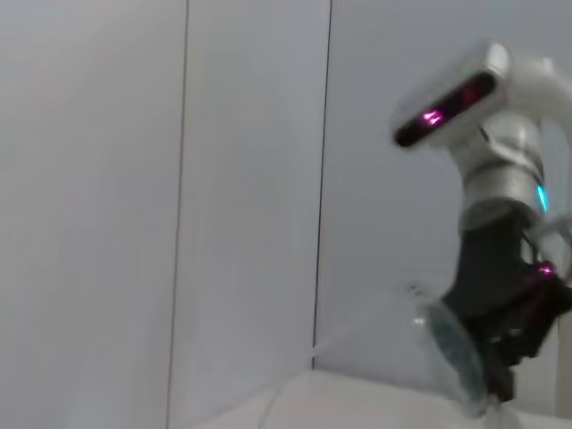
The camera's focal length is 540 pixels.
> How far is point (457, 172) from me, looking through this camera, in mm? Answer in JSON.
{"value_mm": 901}
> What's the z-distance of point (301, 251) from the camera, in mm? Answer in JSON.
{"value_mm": 946}
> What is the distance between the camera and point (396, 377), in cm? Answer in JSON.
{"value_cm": 93.4}
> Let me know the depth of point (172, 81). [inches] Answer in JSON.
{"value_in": 24.4}
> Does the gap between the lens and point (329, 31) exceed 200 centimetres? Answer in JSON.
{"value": false}
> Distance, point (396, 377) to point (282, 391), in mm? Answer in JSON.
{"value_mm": 220}
